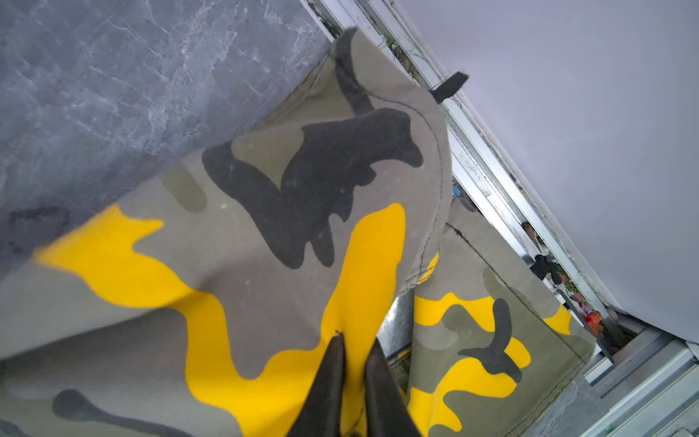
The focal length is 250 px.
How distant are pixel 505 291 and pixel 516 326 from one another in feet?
0.085

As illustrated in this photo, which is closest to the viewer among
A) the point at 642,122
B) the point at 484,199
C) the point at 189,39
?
the point at 642,122

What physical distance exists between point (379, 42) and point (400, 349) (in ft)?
0.758

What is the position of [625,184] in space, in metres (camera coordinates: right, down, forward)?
(0.175, -0.016, 0.157)

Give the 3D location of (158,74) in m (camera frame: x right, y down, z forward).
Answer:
(-0.130, -0.086, 0.164)

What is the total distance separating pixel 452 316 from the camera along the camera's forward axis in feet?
0.546

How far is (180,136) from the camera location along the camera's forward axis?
169mm

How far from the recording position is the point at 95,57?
0.161 metres

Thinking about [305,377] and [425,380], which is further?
[425,380]

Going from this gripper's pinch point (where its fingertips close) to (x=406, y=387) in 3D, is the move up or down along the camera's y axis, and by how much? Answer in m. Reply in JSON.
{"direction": "down", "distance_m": 0.074}

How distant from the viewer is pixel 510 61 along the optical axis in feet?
0.514

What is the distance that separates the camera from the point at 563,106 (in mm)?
151

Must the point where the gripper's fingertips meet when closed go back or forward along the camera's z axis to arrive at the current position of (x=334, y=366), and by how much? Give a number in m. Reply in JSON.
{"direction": "back", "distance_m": 0.020}

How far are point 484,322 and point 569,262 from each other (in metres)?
0.140

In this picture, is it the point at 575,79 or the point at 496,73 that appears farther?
the point at 496,73

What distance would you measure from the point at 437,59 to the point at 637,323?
0.304 metres

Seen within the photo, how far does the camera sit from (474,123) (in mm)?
216

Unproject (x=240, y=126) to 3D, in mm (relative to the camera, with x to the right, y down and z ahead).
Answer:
(-78, -55, 169)

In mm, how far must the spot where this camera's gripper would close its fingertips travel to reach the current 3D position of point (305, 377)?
68

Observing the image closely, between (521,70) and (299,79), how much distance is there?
144mm

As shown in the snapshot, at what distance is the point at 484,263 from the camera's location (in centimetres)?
16.9

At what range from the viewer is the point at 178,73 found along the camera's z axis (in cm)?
16.4

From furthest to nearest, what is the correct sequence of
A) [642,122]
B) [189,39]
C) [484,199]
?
[484,199]
[189,39]
[642,122]

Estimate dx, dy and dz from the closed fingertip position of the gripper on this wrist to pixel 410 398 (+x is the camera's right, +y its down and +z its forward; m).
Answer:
(0.040, 0.069, 0.072)

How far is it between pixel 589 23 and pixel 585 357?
8.02 inches

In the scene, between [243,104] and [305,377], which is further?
[243,104]

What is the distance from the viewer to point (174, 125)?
0.168 metres
